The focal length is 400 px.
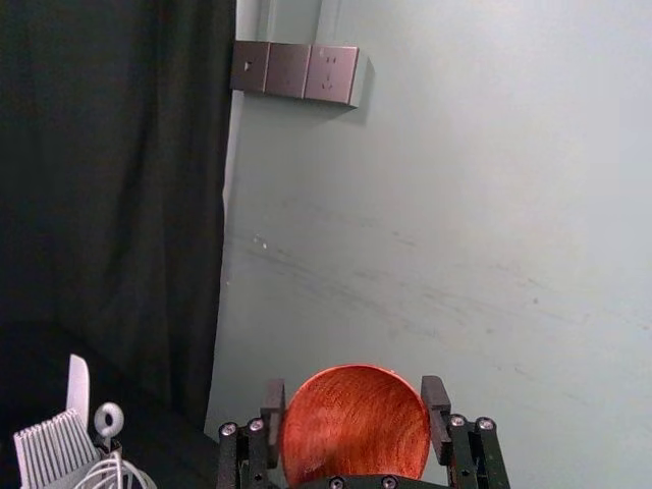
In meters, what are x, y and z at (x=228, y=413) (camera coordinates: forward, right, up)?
(0.962, -0.233, -0.404)

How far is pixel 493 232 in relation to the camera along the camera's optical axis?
0.60 metres

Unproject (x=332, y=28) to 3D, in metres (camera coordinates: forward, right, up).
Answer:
(0.680, 0.012, 0.371)

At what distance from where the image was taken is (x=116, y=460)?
205 millimetres

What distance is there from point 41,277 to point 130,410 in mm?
320

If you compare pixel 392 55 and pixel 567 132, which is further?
pixel 392 55

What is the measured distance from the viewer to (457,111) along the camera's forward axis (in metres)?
0.60

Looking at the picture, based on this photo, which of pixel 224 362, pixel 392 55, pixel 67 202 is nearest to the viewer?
pixel 392 55

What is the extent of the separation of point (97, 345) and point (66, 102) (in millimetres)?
471

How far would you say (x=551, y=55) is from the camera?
528 mm

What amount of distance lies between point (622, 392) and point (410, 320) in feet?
1.01

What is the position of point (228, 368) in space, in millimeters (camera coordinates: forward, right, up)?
(936, -226, -288)

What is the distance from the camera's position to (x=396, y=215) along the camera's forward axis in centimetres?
67.5

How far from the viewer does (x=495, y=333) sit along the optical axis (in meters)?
0.62

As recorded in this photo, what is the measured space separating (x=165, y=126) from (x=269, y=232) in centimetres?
28.0

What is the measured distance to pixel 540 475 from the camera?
61.5cm

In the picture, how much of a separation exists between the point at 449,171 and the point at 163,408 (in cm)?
55.7

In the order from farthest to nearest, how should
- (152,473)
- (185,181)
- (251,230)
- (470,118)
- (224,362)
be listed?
(224,362) → (251,230) → (185,181) → (470,118) → (152,473)

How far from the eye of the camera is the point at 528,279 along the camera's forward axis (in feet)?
1.92

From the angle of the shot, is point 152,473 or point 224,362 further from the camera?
point 224,362

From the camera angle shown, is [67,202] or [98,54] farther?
[67,202]

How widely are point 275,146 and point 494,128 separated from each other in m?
0.40

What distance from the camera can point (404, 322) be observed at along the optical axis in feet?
2.28
